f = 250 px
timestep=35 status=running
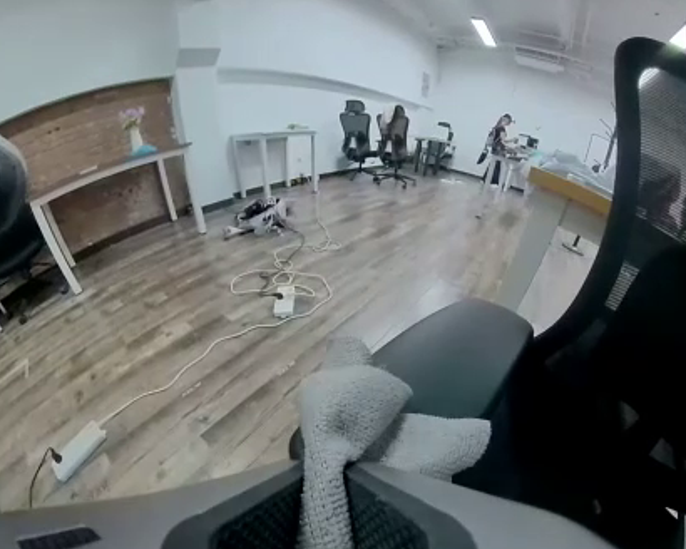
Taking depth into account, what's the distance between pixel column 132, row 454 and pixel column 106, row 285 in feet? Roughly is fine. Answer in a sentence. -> The 3D distance between pixel column 132, row 454 and pixel column 106, row 285 comes to 5 feet.
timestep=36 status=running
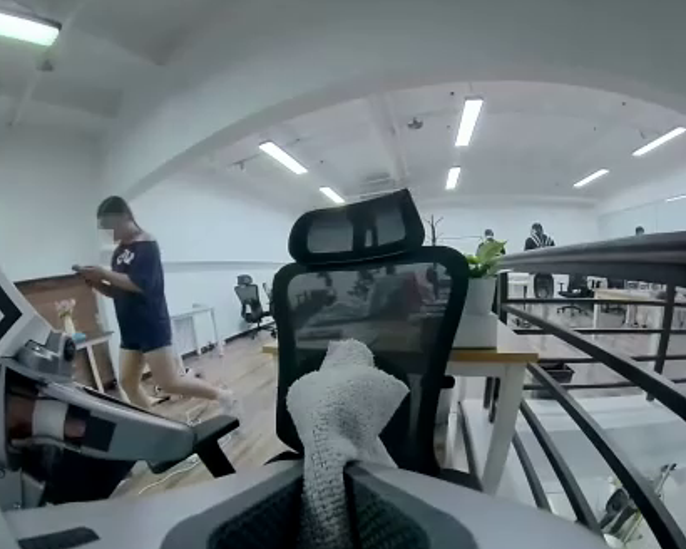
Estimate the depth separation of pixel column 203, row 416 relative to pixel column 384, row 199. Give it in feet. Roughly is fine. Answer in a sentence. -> Pixel column 203, row 416 sits deeper in the scene than pixel column 384, row 199, by 3 feet.
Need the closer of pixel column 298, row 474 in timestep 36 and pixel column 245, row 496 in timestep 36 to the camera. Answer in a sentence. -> Between pixel column 298, row 474 in timestep 36 and pixel column 245, row 496 in timestep 36, the one more in the foreground is pixel column 245, row 496 in timestep 36.
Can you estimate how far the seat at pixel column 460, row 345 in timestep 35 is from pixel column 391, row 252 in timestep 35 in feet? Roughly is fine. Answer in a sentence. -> Measured in 3D, the distance from pixel column 391, row 252 in timestep 35 to the seat at pixel column 460, row 345 in timestep 35 is 6 feet.
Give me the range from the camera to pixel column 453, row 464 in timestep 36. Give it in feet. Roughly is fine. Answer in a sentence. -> From where the picture was taken, pixel column 453, row 464 in timestep 36 is about 3 feet away.
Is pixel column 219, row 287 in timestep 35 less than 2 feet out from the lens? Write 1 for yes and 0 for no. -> 0
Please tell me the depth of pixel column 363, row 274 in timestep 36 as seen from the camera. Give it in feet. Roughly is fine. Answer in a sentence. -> The camera is separated from pixel column 363, row 274 in timestep 36 by 2 feet.
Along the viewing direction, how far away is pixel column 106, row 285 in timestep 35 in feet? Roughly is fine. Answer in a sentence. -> The picture puts pixel column 106, row 285 in timestep 35 at a depth of 5 feet.
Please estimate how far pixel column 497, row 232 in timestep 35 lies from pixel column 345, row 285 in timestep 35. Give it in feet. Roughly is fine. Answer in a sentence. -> Measured in 3D, the distance from pixel column 497, row 232 in timestep 35 to pixel column 345, row 285 in timestep 35 is 7 feet.
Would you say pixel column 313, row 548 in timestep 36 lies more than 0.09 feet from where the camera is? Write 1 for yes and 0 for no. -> 1
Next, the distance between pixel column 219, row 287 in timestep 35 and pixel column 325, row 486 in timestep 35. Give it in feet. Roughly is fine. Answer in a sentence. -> The straight-line distance between pixel column 219, row 287 in timestep 35 and pixel column 325, row 486 in timestep 35 is 5 feet.
